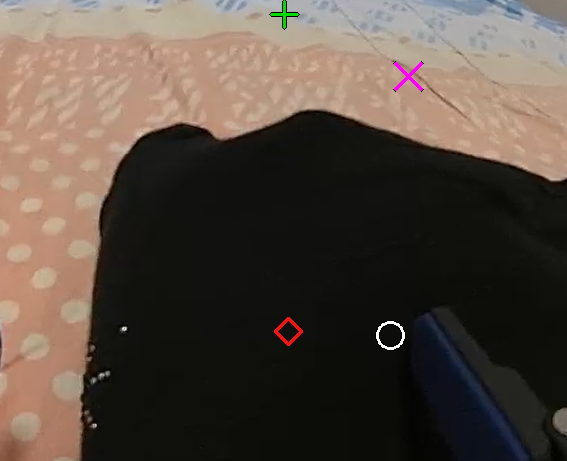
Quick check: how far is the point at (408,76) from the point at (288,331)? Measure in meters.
0.328
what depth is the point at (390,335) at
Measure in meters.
0.135
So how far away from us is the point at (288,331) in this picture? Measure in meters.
0.133
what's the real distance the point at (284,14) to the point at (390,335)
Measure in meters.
0.414
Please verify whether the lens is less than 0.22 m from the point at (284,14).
no
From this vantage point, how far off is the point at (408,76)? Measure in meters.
0.407
